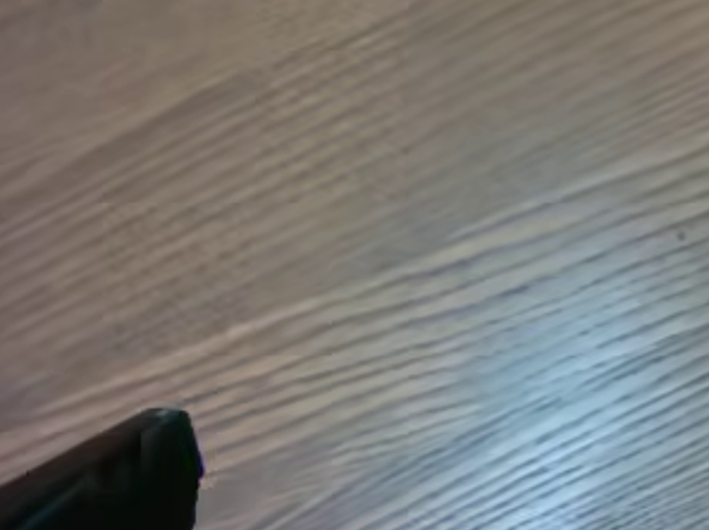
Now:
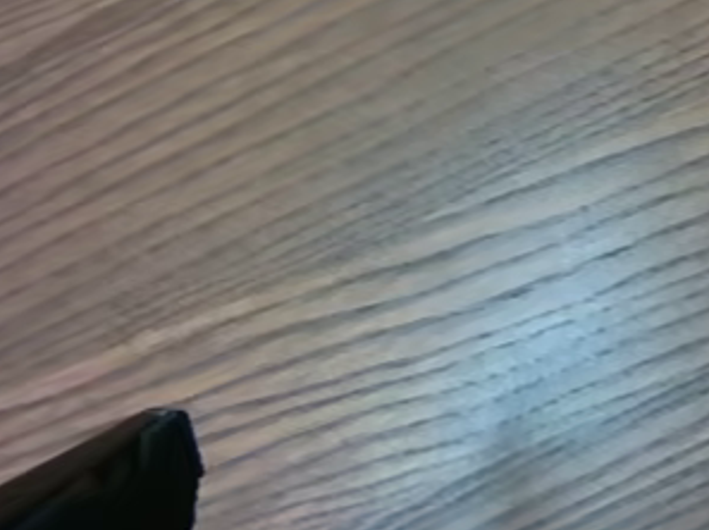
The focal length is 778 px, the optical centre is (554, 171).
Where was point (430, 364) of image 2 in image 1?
[452, 343]
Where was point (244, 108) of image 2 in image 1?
[313, 158]
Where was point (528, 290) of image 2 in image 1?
[527, 287]
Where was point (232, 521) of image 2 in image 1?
[297, 466]
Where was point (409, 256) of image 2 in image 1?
[436, 264]
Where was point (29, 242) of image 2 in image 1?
[147, 260]
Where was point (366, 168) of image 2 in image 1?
[405, 200]
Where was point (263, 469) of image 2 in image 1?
[323, 424]
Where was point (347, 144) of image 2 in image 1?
[390, 183]
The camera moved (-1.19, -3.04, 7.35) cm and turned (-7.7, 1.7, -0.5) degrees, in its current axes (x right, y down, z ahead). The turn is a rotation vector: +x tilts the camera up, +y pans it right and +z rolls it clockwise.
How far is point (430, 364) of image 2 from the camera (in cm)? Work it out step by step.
Same point in image 1: (452, 343)
Lens distortion: small
With the camera's turn undone = (452, 343) rotated by (7.7, -1.7, 0.5) degrees = (430, 235)
Shift in y = 235 - 364 = -129 px
Pixels from centre = 235 - 171 = 64 px
Depth = (focal length · move down - pixels from centre · move ahead) / shift = (778 · (-3.04) - 64 · 7.35) / (-129) = (-2365.12 - 470.4) / (-129) = -2835.52 / (-129) = 22.0 cm
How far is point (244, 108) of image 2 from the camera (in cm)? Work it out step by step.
Same point in image 1: (313, 158)
Lens distortion: small
With the camera's turn undone = (313, 158) rotated by (7.7, -1.7, 0.5) degrees = (285, 50)
Shift in y = 50 - 108 = -58 px
Pixels from centre = 50 - 171 = -121 px
Depth = (focal length · move down - pixels from centre · move ahead) / shift = (778 · (-3.04) - (-121) · 7.35) / (-58) = (-2365.12 - (-889.35)) / (-58) = -1475.77 / (-58) = 25.4 cm
